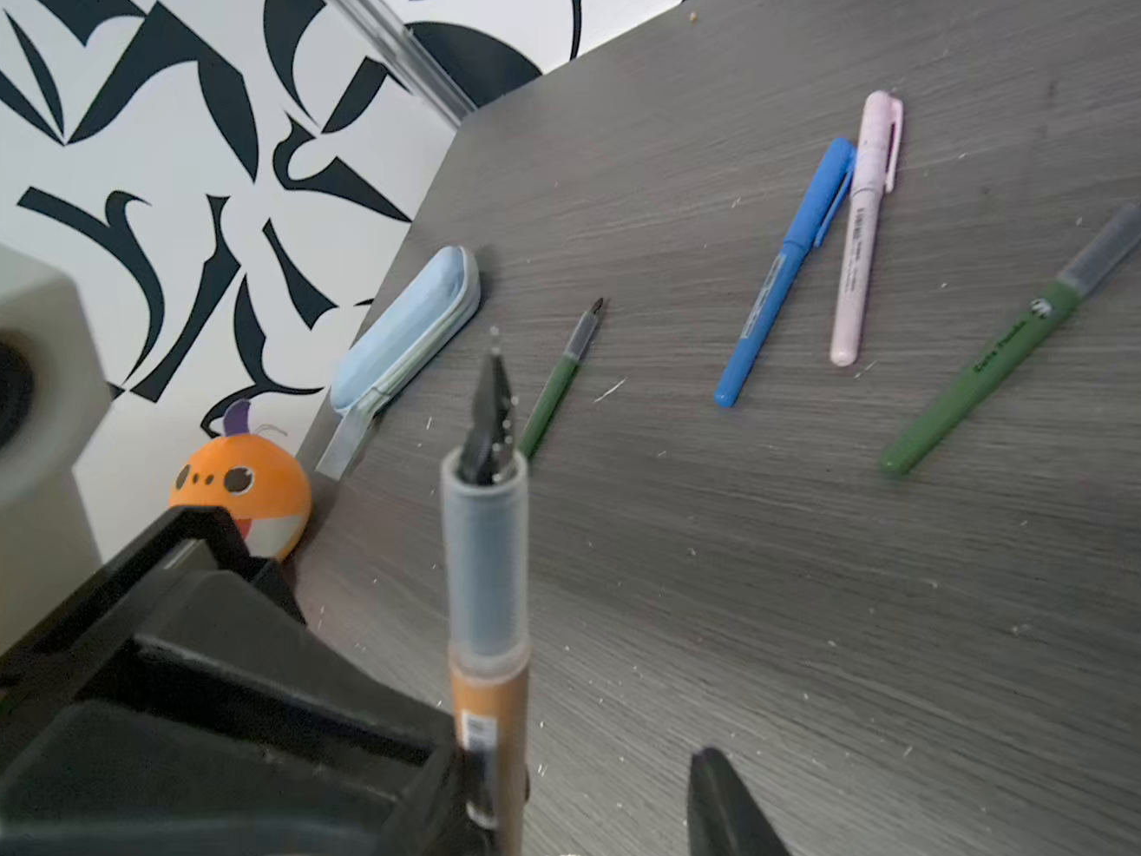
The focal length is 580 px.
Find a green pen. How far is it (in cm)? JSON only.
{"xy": [982, 368], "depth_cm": 20.7}
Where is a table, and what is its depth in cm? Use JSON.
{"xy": [1047, 637], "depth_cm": 16.9}
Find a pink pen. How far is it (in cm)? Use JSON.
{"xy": [861, 231], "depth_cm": 25.9}
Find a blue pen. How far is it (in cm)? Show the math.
Position in the image: (780, 277)
Edge pixels: (723, 406), (850, 143)
Size in the image = sqrt((850 - 723)^2 + (406 - 143)^2) = 292 px
Actual size: about 13.7 cm
Depth = focal length * actual size / size in the image = 580 * 13.7 / 292 = 27.2 cm
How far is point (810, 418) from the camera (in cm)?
24.9
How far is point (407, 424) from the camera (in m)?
0.495
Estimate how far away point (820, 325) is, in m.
0.265
